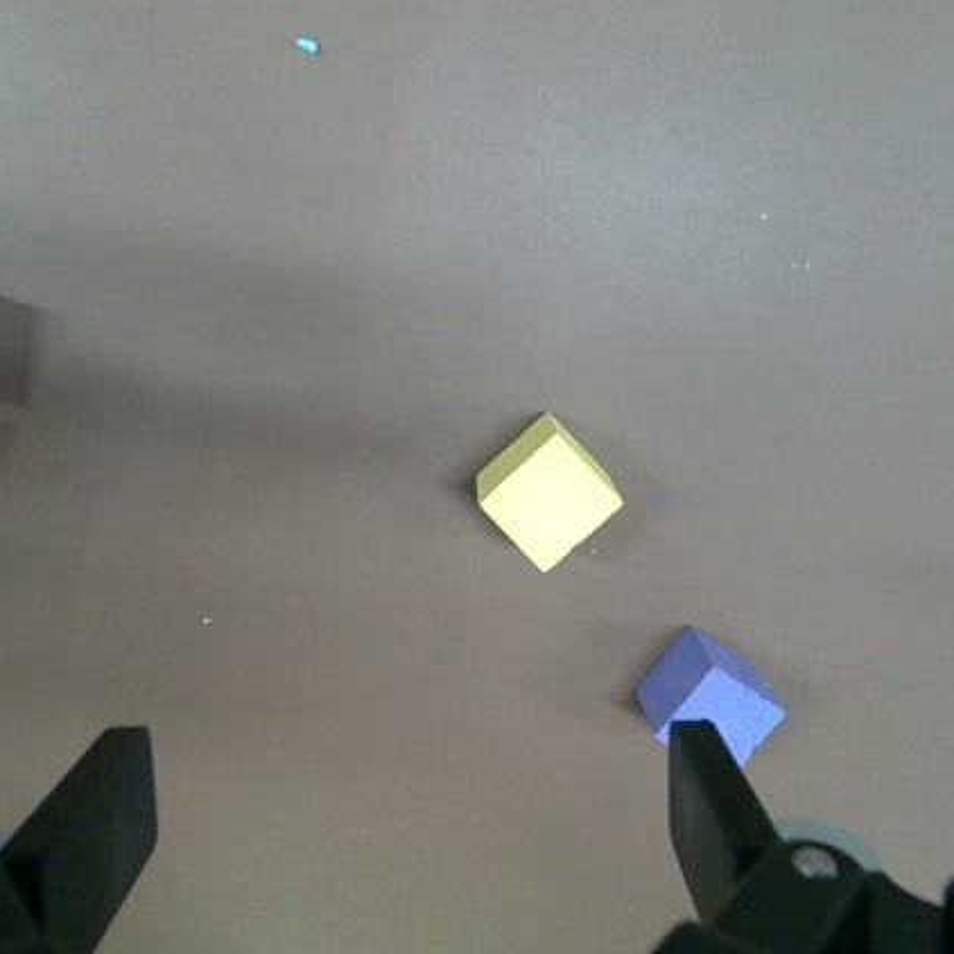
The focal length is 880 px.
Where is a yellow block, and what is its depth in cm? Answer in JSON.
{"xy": [548, 496], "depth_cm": 50.3}
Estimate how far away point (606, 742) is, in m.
0.604
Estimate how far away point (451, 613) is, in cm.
58.2
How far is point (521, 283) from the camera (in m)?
0.536
